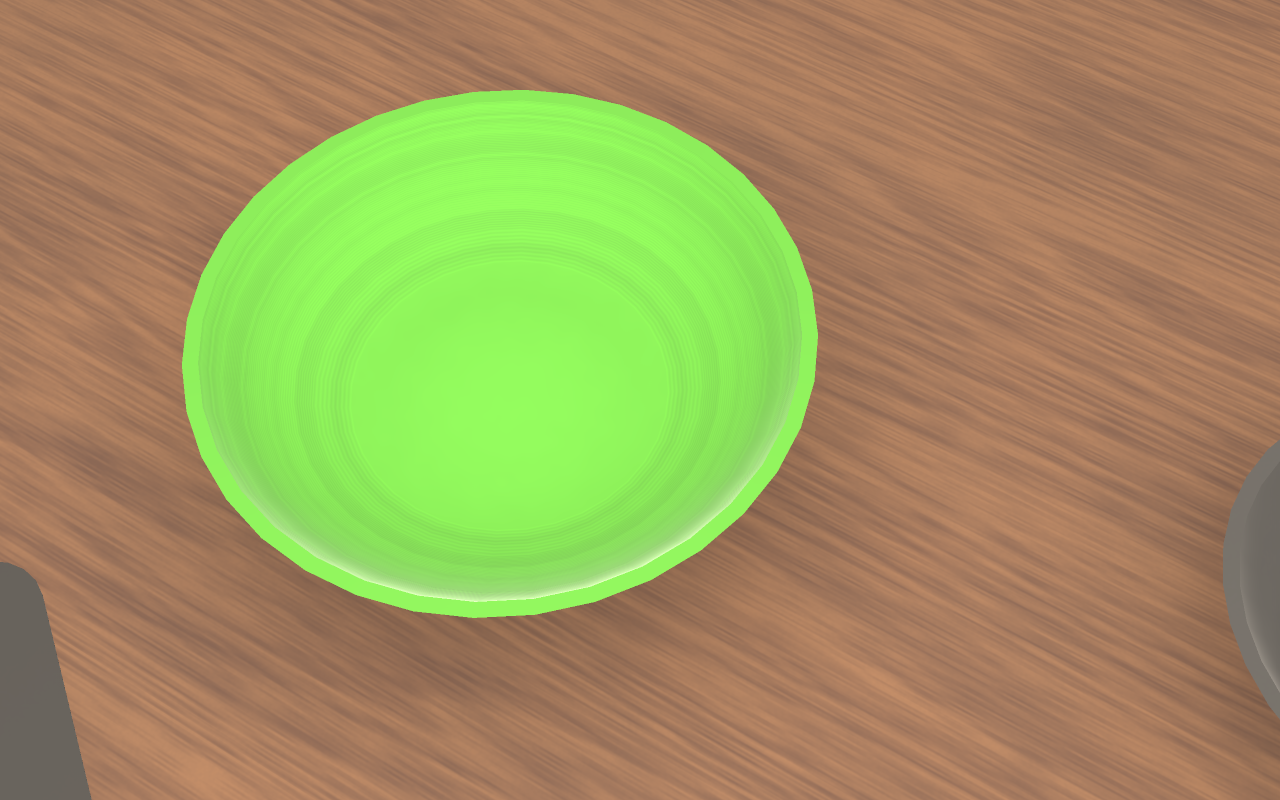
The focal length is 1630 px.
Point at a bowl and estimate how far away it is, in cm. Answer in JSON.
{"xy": [499, 353], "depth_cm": 33.3}
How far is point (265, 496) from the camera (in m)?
0.30
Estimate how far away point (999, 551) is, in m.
0.31
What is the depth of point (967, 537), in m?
0.32
